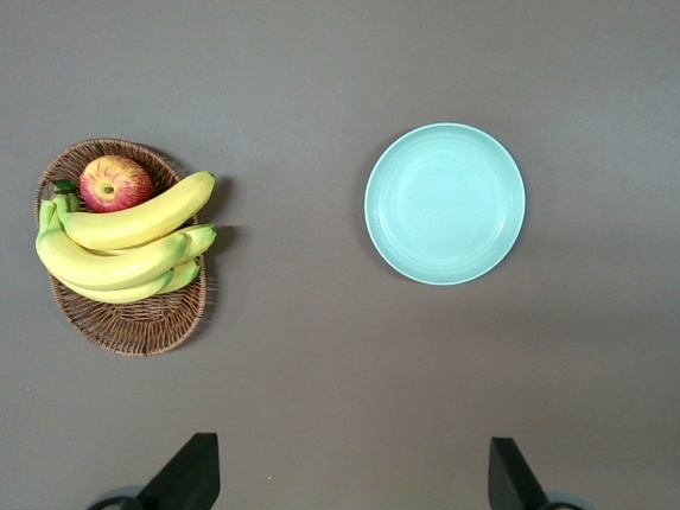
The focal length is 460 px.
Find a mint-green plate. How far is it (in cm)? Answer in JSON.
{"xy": [444, 201], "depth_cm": 58.8}
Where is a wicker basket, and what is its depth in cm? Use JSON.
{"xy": [148, 326], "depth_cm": 62.7}
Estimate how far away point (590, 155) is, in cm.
57.7
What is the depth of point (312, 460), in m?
0.684
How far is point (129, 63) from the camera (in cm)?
55.8
